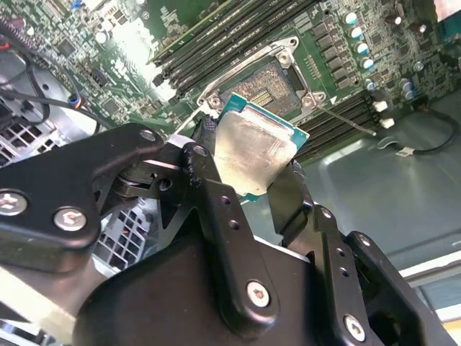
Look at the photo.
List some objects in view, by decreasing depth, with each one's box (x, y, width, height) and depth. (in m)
1. black cable: [25, 58, 25, 67], 0.260 m
2. green motherboard: [0, 0, 460, 137], 0.245 m
3. black cable: [0, 89, 112, 44], 0.242 m
4. black memory slot: [161, 0, 105, 76], 0.236 m
5. black cable: [378, 106, 83, 50], 0.229 m
6. black memory slot: [169, 0, 122, 80], 0.225 m
7. silver capacitor: [395, 3, 11, 15], 0.218 m

